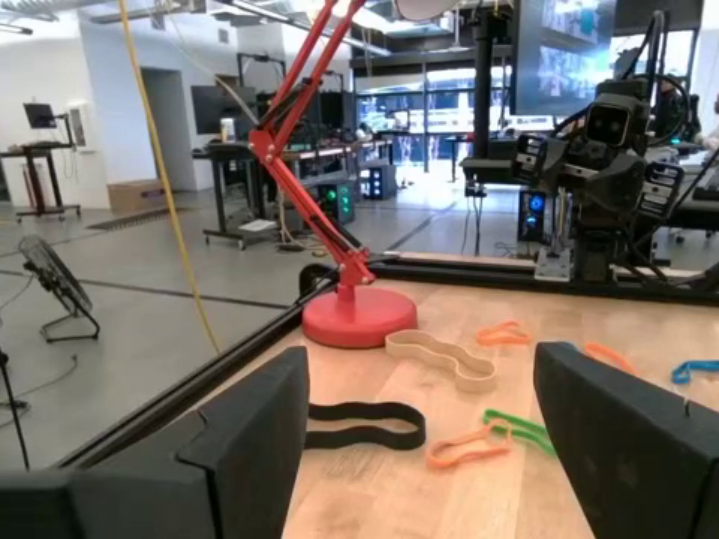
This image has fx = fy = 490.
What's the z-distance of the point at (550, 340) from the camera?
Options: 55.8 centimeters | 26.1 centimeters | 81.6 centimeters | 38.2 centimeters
55.8 centimeters
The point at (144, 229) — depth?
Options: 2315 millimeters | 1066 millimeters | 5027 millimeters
5027 millimeters
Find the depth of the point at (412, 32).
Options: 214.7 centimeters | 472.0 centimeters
472.0 centimeters
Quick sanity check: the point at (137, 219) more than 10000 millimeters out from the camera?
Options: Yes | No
No
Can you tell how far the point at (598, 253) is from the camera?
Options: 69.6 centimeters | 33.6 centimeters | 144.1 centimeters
69.6 centimeters
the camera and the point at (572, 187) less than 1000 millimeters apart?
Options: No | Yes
Yes
